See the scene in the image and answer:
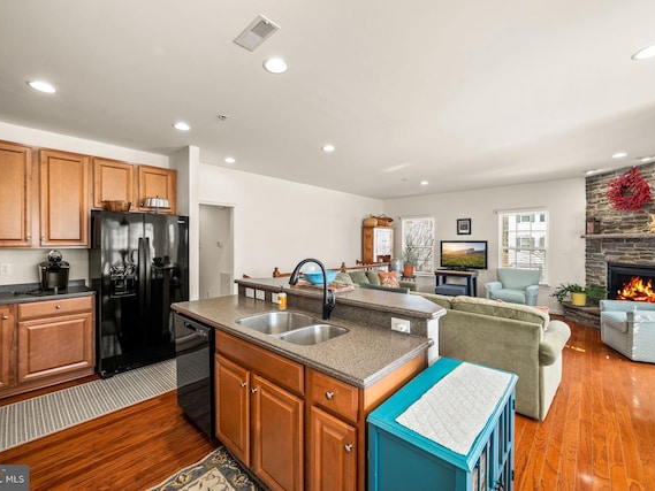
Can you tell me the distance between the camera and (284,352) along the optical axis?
4.89 feet

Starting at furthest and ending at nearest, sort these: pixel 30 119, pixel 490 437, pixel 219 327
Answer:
pixel 30 119
pixel 219 327
pixel 490 437

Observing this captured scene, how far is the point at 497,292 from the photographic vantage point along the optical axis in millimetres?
5754

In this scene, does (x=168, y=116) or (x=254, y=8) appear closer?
(x=254, y=8)

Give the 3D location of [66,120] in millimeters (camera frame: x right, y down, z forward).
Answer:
(-2503, -1200, 2803)

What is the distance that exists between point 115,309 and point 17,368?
0.87m

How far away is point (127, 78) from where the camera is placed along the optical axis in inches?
84.0

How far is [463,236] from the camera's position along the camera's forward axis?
7022 millimetres

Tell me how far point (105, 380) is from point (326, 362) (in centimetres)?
299

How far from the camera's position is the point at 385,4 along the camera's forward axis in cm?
152

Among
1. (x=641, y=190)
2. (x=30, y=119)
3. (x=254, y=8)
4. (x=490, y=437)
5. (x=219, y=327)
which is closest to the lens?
(x=490, y=437)

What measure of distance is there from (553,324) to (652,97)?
2.06 metres

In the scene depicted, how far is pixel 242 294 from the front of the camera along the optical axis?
118 inches

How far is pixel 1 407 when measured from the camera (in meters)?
2.52

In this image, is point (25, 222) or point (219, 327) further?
point (25, 222)

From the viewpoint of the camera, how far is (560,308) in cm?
595

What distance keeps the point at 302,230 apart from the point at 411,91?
396 cm

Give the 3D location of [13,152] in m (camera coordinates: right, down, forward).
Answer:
(-3.02, -0.89, 2.79)

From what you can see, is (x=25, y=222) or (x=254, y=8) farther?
(x=25, y=222)

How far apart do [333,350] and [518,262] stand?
628 cm

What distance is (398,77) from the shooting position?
2183 mm

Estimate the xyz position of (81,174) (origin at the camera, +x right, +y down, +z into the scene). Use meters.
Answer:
(-2.65, -0.77, 3.16)

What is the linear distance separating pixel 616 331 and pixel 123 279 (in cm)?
596
